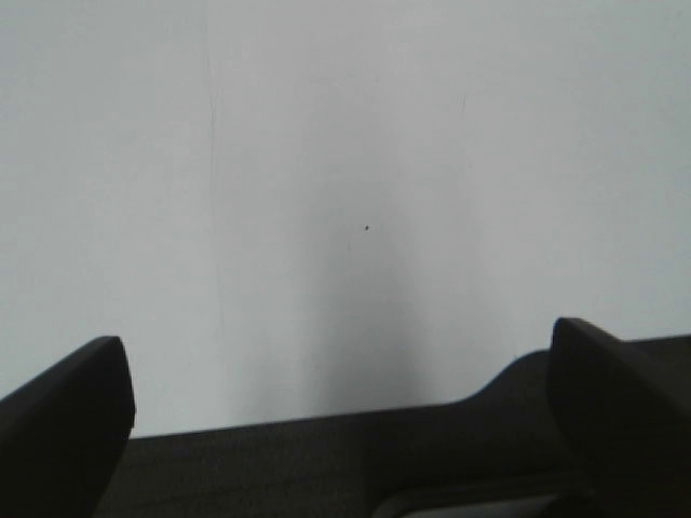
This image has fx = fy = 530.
depth at the point at column 601, row 278	33.4 cm
the point at column 402, row 165 distance to camera	34.8 cm
more remote of the point at column 94, row 469 and the point at column 639, row 94	the point at column 639, row 94
the point at column 17, row 321 distance to camera	31.3 cm
the point at column 222, row 298 z distance from camera	32.0 cm
viewer distance to the point at column 285, row 217	33.6 cm
the point at column 402, row 165–the point at column 601, row 278 distance	14.3 cm
